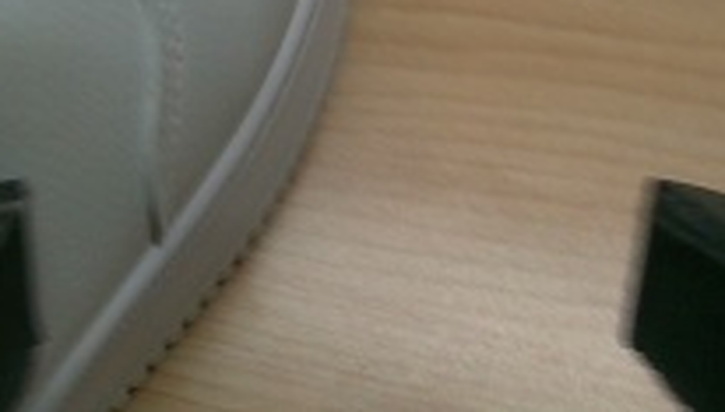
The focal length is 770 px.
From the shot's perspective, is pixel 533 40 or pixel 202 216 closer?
pixel 202 216

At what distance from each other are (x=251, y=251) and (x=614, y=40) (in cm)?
9.7

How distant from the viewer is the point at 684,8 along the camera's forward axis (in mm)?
187

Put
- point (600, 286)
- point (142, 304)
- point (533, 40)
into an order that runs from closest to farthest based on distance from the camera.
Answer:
point (142, 304) → point (600, 286) → point (533, 40)

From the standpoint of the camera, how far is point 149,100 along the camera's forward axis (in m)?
0.116

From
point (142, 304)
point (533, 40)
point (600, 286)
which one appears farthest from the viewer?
point (533, 40)

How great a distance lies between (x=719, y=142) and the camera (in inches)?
6.83

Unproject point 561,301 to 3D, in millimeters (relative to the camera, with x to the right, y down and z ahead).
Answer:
(38, 18, 156)

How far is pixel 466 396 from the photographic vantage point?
0.484 ft

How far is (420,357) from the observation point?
0.149 m

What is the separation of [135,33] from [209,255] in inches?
1.79

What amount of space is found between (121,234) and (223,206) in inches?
0.93

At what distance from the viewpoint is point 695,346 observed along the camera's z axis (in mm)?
86

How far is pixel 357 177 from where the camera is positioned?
6.46 inches

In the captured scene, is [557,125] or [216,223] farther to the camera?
[557,125]

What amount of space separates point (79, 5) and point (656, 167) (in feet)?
0.402

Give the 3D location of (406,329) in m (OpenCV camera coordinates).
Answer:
(0.008, 0.024, 0.152)

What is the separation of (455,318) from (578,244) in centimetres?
3.0

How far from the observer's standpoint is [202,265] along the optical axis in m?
0.139

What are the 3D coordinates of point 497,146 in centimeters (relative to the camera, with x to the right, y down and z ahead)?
(2.8, -1.3, 16.9)

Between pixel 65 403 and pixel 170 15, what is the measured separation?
60 millimetres

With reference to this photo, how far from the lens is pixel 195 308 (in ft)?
0.474

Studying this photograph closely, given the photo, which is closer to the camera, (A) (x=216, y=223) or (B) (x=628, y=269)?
(A) (x=216, y=223)
